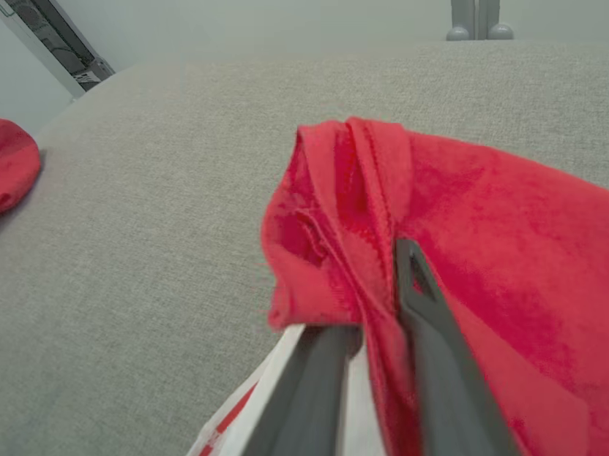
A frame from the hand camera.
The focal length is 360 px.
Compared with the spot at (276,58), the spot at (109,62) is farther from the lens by 72.8 centimeters.
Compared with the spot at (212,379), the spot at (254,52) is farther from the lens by 64.4 centimeters.
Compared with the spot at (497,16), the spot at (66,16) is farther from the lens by 51.9 centimeters.
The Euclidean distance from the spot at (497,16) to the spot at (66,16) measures 110.1 centimeters.
